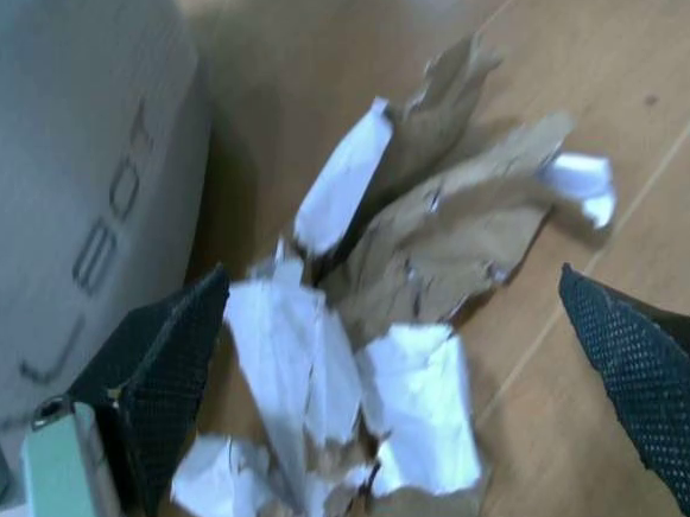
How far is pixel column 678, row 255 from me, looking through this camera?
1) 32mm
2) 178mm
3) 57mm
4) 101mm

2

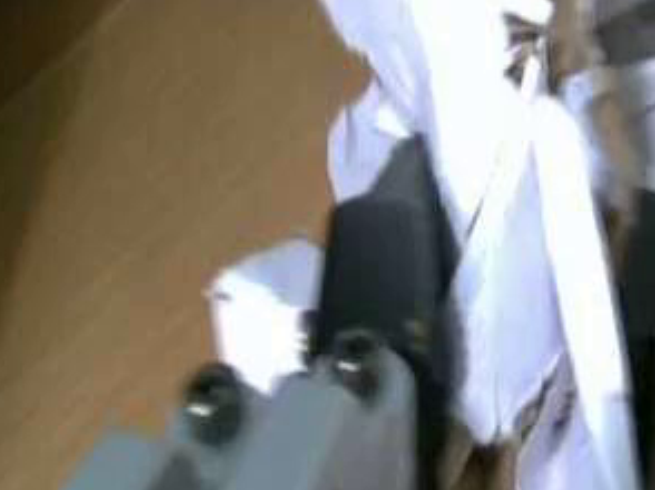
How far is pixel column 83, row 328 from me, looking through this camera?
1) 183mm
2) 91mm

1

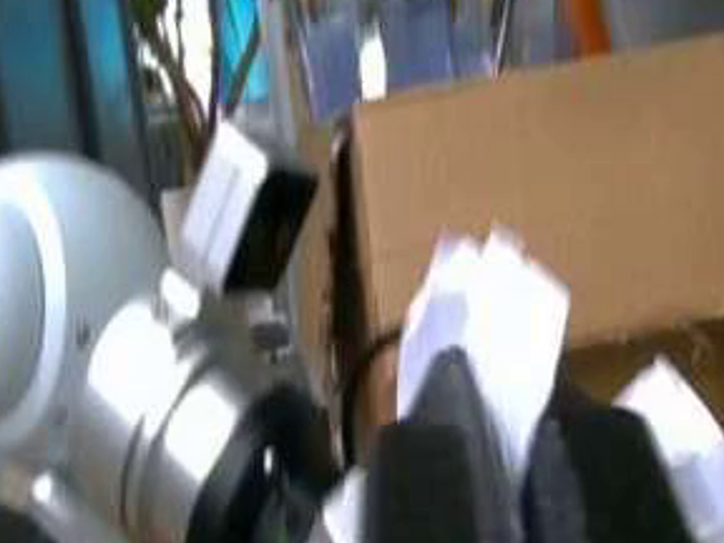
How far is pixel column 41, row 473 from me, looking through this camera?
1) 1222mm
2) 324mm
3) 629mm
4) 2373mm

2

